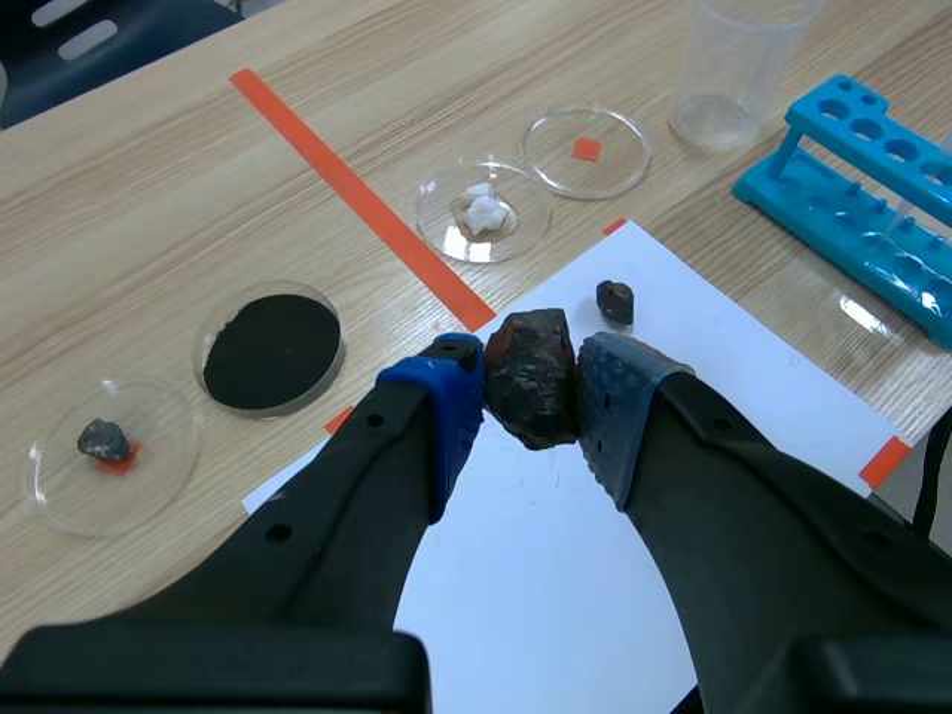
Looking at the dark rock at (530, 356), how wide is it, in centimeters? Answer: 2.2 centimeters
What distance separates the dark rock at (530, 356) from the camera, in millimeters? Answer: 141 millimeters
